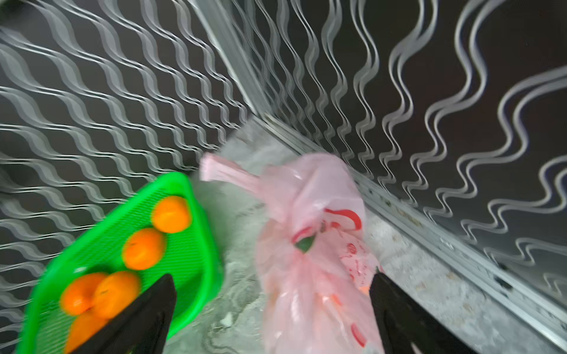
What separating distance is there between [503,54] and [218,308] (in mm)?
445

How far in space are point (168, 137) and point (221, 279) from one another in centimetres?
33.9

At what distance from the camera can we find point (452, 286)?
10.36 inches

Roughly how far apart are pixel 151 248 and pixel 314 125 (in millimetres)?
415

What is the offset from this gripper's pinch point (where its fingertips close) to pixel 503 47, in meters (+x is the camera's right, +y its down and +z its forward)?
(0.148, -0.127, 0.034)

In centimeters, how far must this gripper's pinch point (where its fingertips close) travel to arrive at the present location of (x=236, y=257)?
31.3

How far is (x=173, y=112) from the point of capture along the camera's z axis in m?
0.467

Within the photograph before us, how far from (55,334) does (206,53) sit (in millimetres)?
599

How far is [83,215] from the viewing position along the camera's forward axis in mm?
450

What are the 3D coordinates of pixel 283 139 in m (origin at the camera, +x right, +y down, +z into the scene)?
(0.021, -0.079, 0.500)

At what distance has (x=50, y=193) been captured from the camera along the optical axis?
396 mm

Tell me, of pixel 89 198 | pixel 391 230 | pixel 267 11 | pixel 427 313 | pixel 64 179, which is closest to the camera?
pixel 427 313

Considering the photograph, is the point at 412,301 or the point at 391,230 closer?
the point at 412,301

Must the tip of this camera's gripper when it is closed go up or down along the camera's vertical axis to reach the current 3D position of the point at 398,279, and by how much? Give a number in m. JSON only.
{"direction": "down", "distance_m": 0.092}

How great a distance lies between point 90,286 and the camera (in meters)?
0.405

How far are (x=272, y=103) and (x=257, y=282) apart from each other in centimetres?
39.7

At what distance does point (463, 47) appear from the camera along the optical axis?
0.474ft

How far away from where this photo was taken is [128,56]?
0.369 metres

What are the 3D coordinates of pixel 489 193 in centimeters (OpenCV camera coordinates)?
(22.9, 2.0, 21.1)

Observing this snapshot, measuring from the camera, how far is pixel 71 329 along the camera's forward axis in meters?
0.371

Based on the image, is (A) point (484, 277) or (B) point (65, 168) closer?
(A) point (484, 277)

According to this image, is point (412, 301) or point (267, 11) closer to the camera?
point (412, 301)

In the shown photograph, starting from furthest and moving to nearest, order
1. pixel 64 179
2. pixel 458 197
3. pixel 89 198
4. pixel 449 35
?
pixel 89 198, pixel 64 179, pixel 458 197, pixel 449 35

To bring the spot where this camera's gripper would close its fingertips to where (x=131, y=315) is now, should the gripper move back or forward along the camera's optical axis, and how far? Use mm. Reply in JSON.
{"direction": "back", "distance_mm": 26}

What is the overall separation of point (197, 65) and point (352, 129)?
1.196 ft

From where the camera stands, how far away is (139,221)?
0.442 meters

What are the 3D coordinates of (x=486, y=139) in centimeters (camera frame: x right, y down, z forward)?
(18.8, -2.8, 17.6)
